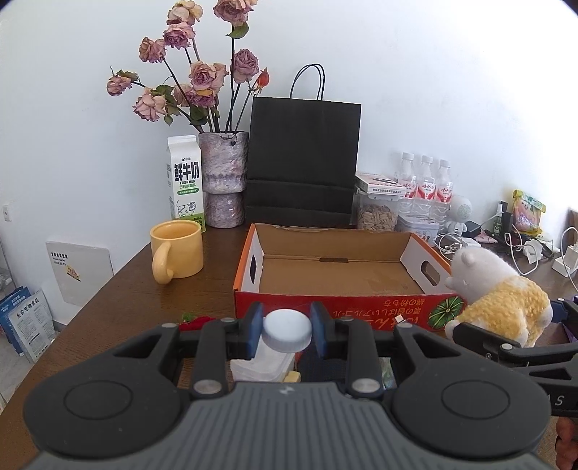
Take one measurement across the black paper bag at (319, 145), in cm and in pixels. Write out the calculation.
Actual size ≈ 24.7 cm
Endpoints: (249, 140), (357, 149)
Apparent size = √((357 − 249)² + (149 − 140)²) = 108 px
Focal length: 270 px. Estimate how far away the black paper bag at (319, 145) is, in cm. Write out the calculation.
Depth = focal length × actual size ÷ apparent size = 270 × 24.7 ÷ 108 = 61.8 cm
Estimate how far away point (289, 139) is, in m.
0.587
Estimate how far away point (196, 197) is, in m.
0.600
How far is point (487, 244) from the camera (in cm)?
67.8
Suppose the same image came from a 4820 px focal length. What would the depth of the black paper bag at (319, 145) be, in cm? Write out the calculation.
Depth = focal length × actual size ÷ apparent size = 4820 × 24.7 ÷ 108 = 1102.4 cm
